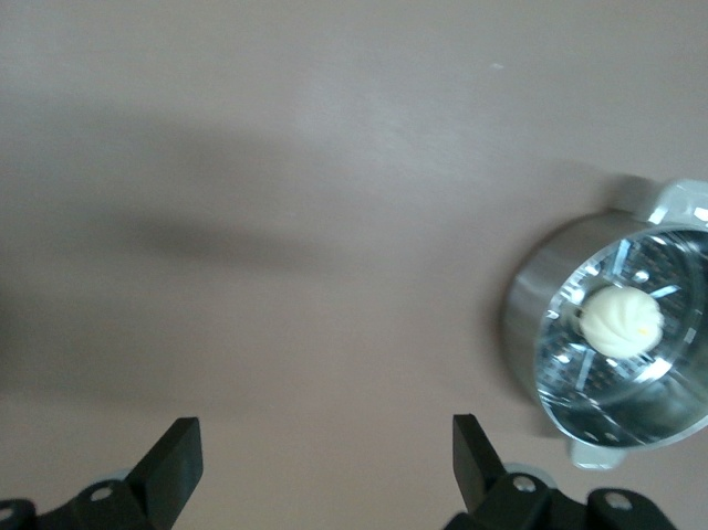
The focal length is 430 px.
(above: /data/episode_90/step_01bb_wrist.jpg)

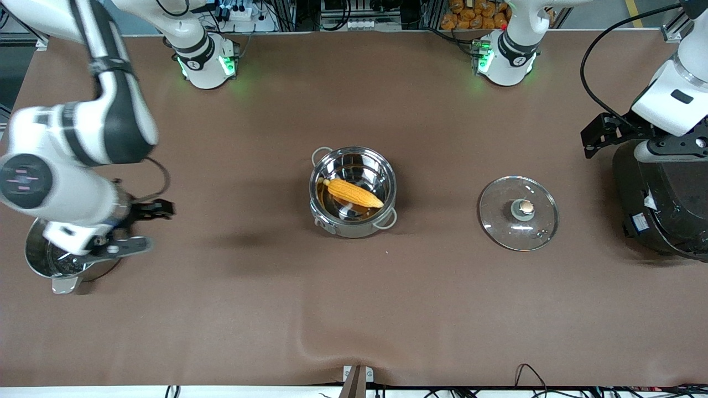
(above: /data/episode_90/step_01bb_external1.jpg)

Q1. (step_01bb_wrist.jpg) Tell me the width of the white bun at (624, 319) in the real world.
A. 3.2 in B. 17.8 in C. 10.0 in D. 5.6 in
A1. A

